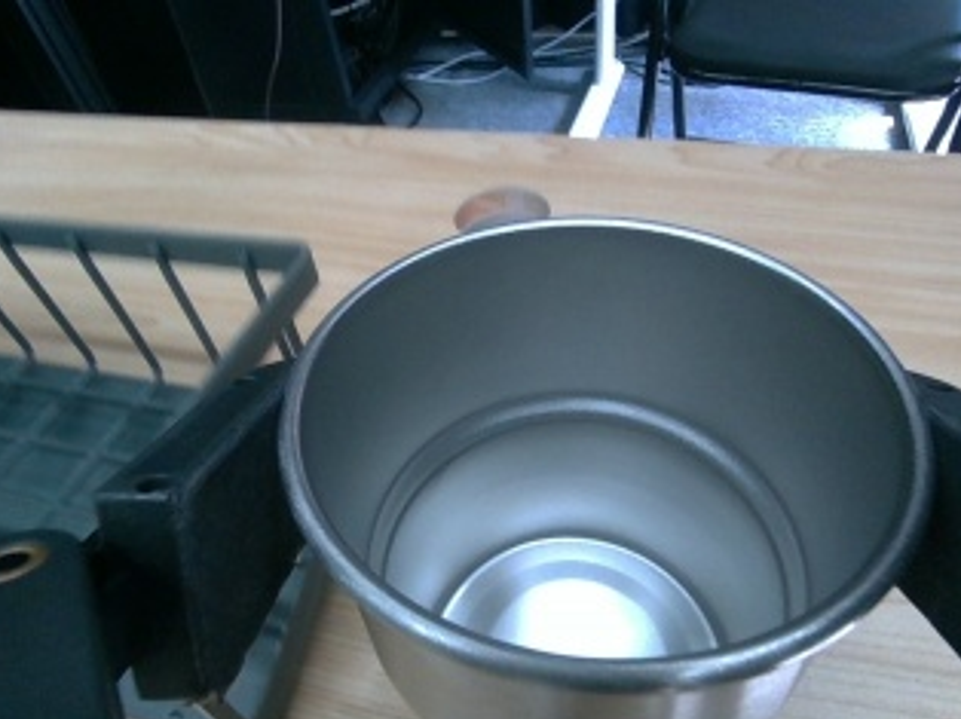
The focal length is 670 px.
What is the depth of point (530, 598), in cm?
12.9
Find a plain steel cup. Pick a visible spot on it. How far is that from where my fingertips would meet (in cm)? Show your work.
Where the fingertips would meet: at (562, 405), depth ≈ 11.2 cm
Plain steel cup: at (607, 448), depth ≈ 12.9 cm
Ahead = object depth − fingertip depth = 12.9 − 11.2 = 1.7 cm
Right of the fingertips ≈ 1.0 cm
Down from the fingertips ≈ 0.9 cm
Total distance = √(ahead² + right² + down²) = √(1.7² + 1.0² + 0.9²) = 2.2 cm
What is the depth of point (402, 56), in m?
1.869
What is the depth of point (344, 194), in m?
0.375
